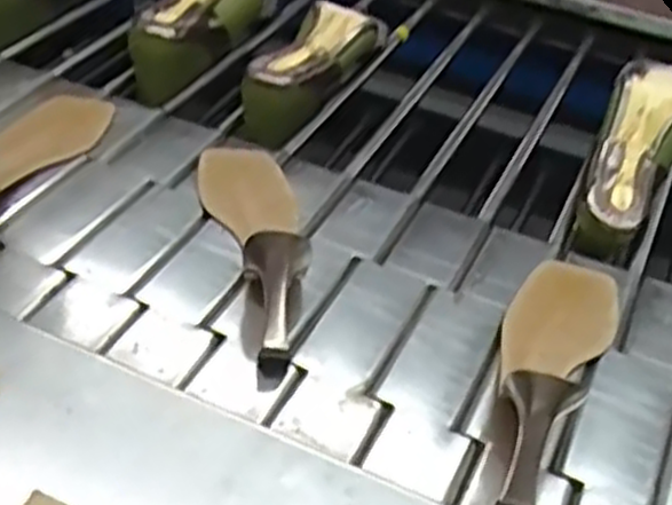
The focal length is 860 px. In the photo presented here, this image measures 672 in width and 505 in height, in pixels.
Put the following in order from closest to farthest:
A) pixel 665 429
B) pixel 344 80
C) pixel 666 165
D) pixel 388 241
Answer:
pixel 665 429 < pixel 388 241 < pixel 666 165 < pixel 344 80

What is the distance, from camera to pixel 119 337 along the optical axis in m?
0.60

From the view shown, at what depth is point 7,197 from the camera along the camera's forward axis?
2.295ft

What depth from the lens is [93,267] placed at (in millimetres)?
655

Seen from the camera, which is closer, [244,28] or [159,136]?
[159,136]

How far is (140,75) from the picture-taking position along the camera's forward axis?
2.781 ft

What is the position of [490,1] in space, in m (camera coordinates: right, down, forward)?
(0.192, -0.312, 1.083)

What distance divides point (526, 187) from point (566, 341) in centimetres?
55.9

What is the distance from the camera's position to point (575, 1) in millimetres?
1039

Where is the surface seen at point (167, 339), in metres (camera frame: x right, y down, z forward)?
(-0.118, 0.061, 0.602)

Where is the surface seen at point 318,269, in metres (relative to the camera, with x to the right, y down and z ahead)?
(-0.013, 0.014, 0.675)

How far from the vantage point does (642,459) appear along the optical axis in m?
0.56

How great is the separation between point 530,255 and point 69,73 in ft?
1.65

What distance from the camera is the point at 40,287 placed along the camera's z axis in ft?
2.13

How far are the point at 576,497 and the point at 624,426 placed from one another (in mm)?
72

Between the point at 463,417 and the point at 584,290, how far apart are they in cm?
16.8

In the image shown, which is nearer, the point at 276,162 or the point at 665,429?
the point at 665,429

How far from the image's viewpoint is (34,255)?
0.67 meters

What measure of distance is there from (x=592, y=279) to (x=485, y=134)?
40.4cm

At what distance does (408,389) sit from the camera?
1.919 ft

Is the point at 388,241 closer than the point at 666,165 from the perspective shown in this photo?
Yes

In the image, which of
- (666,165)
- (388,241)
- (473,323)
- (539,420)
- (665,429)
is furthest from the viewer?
(666,165)

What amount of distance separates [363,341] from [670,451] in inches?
8.57
